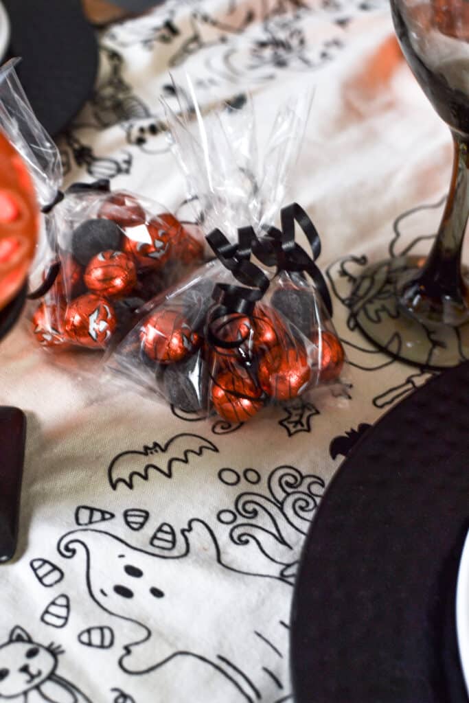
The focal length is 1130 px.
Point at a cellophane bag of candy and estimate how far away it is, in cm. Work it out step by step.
Position in the image: (245, 284)
Edges: (229, 419), (251, 107)
Apparent size = sqrt((251 - 229)^2 + (419 - 107)^2) = 313 px
Actual size: about 14.2 cm
Depth = focal length * actual size / apparent size = 1130 * 14.2 / 313 = 51.3 cm
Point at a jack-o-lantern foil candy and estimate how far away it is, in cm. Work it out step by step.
Position in the image: (285, 371)
Edges: (273, 399), (297, 340)
Apparent size = sqrt((297 - 273)^2 + (399 - 340)^2) = 64 px
Actual size: about 2.8 cm
Depth = focal length * actual size / apparent size = 1130 * 2.8 / 64 = 49.4 cm
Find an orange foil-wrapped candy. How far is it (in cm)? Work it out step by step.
Position in the image: (168, 337)
Edges: (141, 329), (198, 344)
Apparent size = sqrt((198 - 141)^2 + (344 - 329)^2) = 59 px
Actual size: about 2.7 cm
Depth = focal length * actual size / apparent size = 1130 * 2.7 / 59 = 51.7 cm
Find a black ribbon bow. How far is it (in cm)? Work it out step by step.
Position in the image: (268, 256)
Edges: (207, 325), (311, 222)
Apparent size = sqrt((311 - 207)^2 + (325 - 222)^2) = 146 px
Actual size: about 6.6 cm
Depth = focal length * actual size / apparent size = 1130 * 6.6 / 146 = 51.1 cm
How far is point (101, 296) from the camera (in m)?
0.52
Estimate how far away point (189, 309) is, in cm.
51.4
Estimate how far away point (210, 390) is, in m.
0.51
